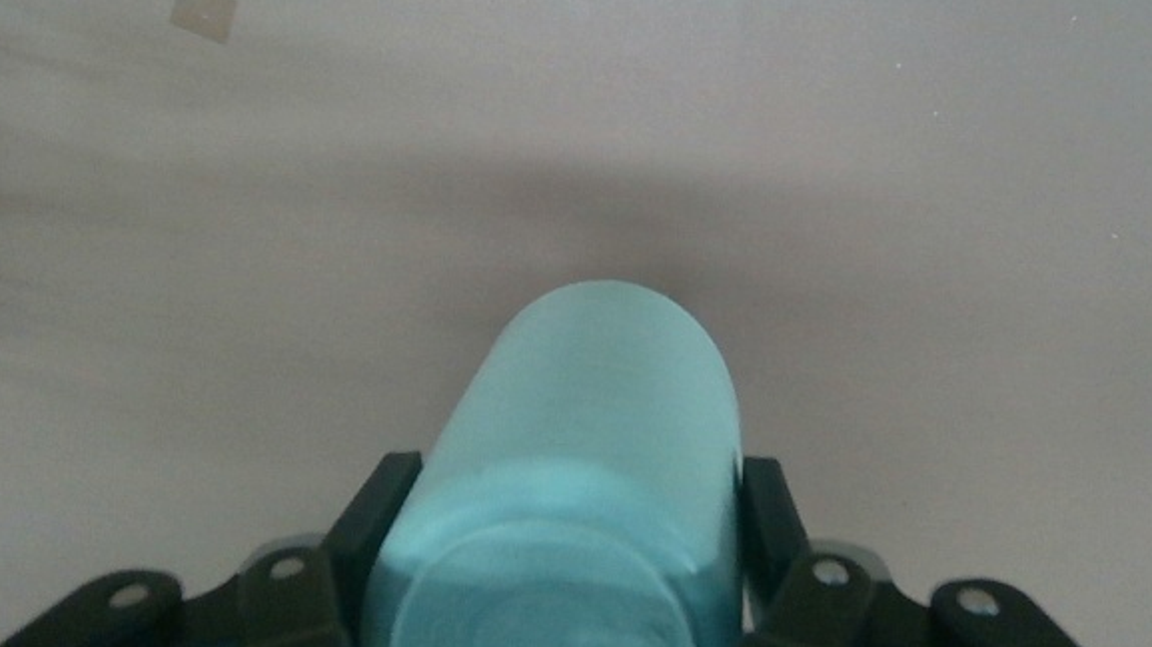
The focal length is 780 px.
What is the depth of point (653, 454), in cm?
12.7
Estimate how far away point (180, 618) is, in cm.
10.4
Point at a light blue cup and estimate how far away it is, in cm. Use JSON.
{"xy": [560, 552], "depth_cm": 11.3}
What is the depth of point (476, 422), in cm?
13.9
